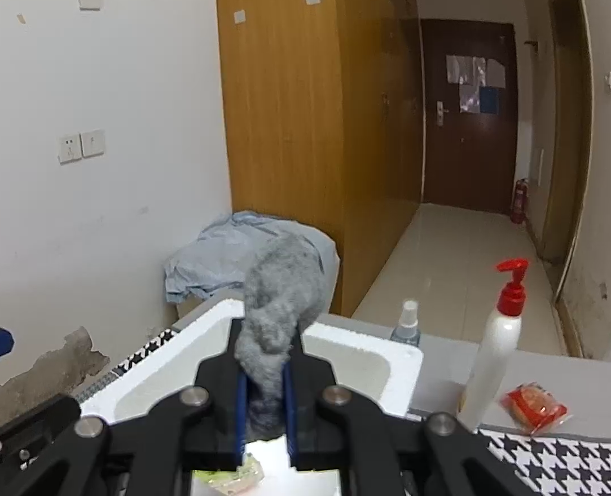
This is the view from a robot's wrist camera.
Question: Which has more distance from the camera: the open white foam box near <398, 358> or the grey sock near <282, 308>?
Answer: open white foam box

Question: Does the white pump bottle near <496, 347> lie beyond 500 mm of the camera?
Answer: no

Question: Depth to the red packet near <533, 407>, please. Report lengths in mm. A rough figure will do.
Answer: 314

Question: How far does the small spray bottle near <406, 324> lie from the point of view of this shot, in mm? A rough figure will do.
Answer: 361

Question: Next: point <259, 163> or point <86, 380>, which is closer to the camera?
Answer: point <86, 380>

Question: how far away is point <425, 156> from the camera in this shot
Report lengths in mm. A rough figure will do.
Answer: 3550

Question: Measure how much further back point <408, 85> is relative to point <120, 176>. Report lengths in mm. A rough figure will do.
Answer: 1430

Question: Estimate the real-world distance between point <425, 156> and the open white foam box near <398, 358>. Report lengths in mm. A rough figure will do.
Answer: 3708

